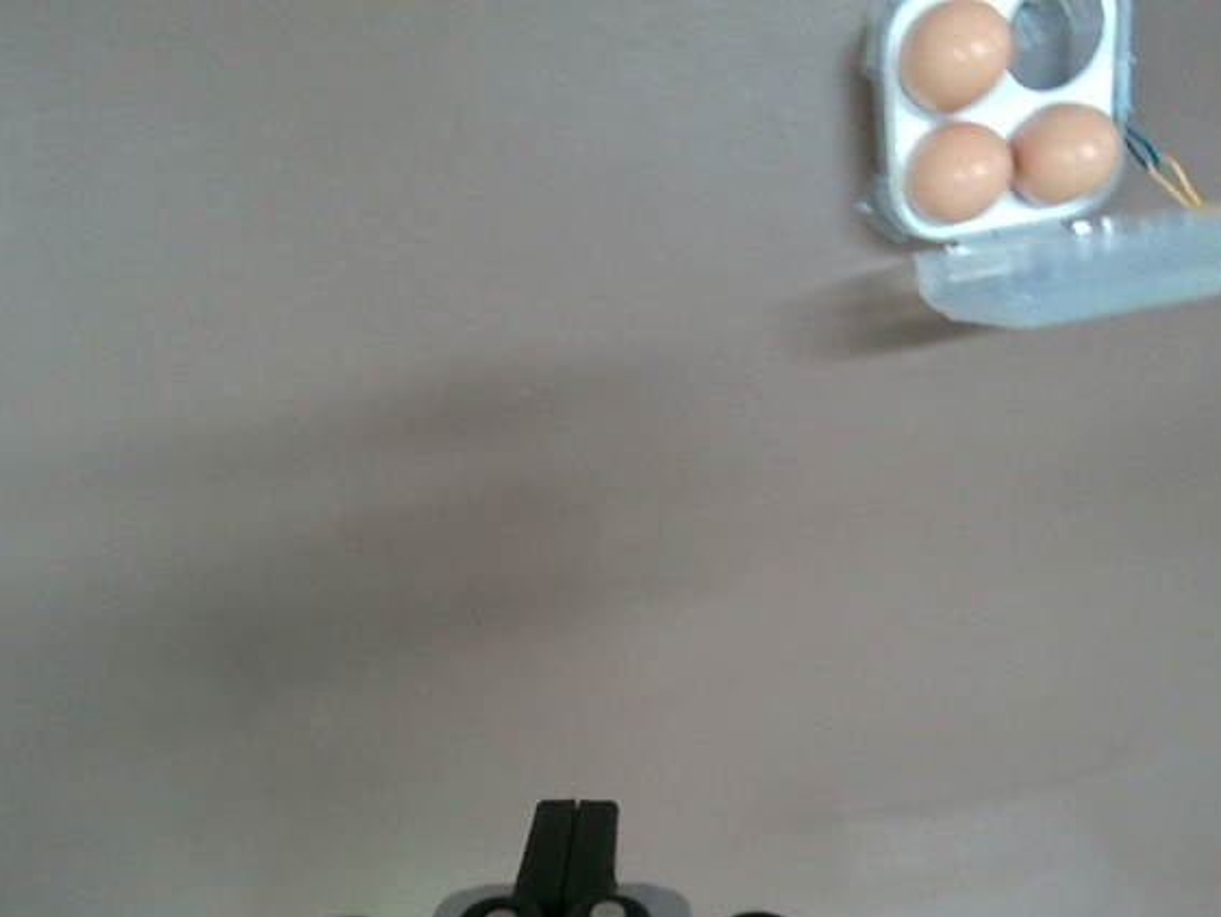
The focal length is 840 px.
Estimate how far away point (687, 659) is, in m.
0.483
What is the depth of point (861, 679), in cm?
49.5
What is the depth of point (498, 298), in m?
0.402
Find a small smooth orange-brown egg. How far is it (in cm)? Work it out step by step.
Position in the image: (1070, 151)
Edge pixels: (1013, 154), (1122, 154)
Size in the image = 1122 - 1013 = 109 px
True size ≈ 4.2 cm
Depth = focal length · true size / size in the image = 840 · 4.2 / 109 = 32.4 cm
